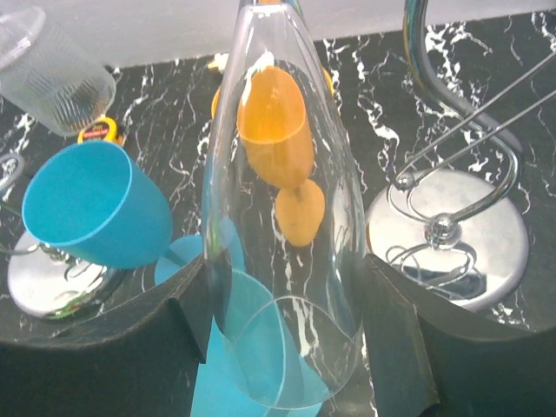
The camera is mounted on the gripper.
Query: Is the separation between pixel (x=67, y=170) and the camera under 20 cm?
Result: no
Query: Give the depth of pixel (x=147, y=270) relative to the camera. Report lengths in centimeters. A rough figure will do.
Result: 41 cm from the camera.
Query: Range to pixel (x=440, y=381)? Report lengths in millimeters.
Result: About 67 mm.
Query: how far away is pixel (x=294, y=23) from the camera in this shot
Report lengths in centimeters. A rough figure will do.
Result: 9 cm or so.
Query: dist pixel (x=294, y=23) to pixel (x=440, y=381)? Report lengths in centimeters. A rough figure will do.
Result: About 8 cm.
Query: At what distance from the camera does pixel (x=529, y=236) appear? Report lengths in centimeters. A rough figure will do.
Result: About 33 cm from the camera.
